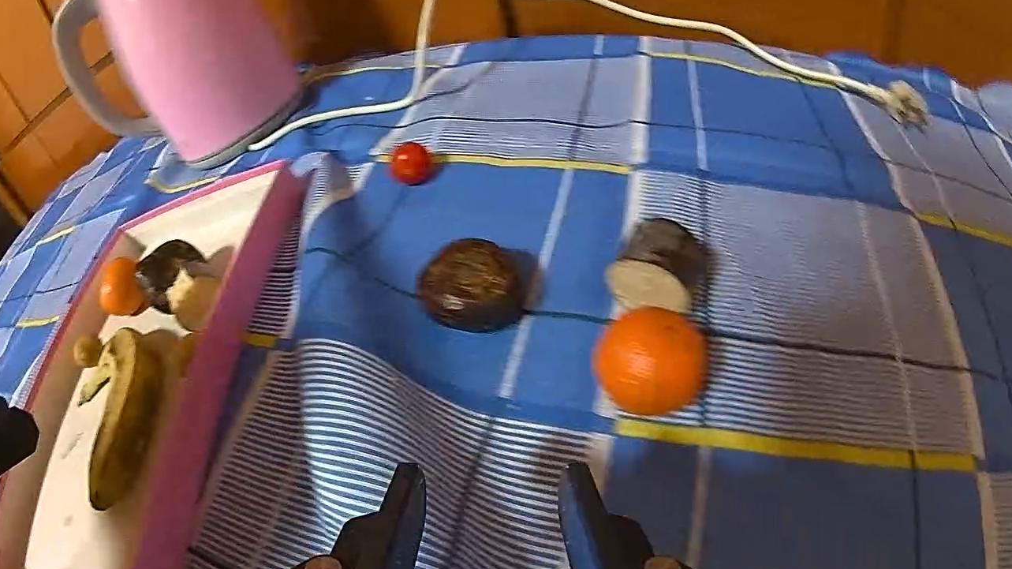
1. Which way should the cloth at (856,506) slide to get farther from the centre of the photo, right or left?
right
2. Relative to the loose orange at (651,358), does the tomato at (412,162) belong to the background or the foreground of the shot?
the background
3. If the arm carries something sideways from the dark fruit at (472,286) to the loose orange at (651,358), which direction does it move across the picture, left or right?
right
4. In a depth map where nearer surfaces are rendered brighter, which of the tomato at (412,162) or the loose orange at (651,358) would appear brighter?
the loose orange
